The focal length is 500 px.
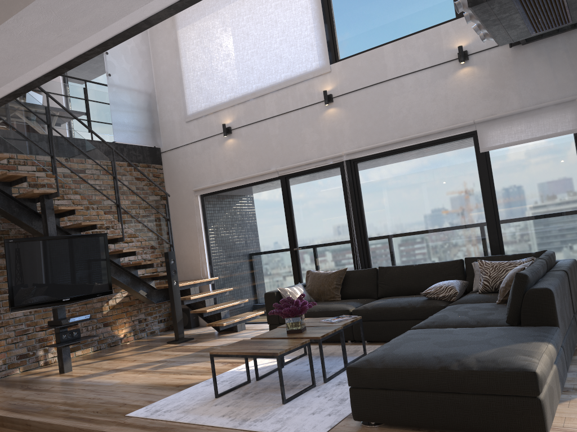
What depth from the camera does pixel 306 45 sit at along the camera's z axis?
6.59 metres

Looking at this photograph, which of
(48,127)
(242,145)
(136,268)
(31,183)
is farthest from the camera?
(242,145)

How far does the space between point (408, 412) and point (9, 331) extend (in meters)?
5.08

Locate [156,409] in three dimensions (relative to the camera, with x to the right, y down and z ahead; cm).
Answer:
(-97, 136, 366)

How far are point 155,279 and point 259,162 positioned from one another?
2207 mm

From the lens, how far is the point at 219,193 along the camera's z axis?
7609mm

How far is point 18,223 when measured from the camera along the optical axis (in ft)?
18.7

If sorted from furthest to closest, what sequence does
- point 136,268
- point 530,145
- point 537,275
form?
point 136,268, point 530,145, point 537,275

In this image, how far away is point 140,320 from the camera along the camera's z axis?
24.3ft

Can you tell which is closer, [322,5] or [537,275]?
[537,275]

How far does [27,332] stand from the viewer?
6033 mm

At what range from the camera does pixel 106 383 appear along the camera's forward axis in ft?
15.6

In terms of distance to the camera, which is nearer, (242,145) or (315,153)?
(315,153)

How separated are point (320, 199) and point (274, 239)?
947 millimetres

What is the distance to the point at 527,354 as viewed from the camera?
2.51 meters

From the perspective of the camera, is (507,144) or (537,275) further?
(507,144)

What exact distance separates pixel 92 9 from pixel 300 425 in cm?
245

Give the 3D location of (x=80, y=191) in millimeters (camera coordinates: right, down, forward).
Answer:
(-2416, -374, 5799)

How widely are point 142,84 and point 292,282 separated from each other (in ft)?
13.2

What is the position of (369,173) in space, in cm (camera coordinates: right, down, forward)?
(101, -63, 627)

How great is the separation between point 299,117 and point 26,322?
14.0 feet

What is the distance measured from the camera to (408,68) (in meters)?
5.85

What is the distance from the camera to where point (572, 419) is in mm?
2527
